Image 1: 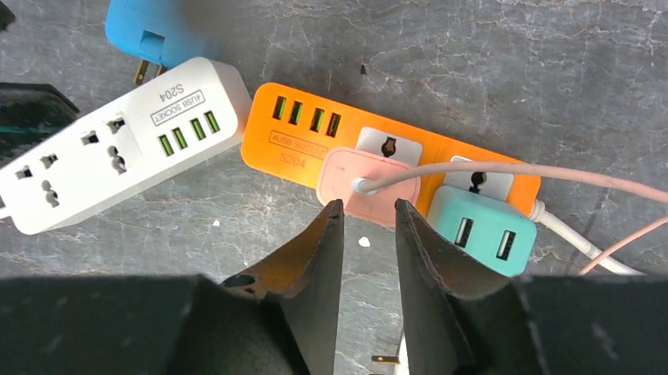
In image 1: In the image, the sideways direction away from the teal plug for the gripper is left.
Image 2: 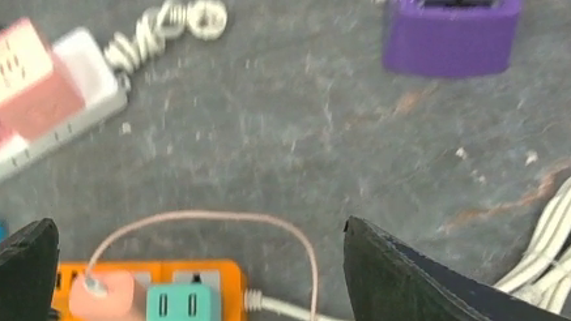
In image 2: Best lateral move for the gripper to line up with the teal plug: left.
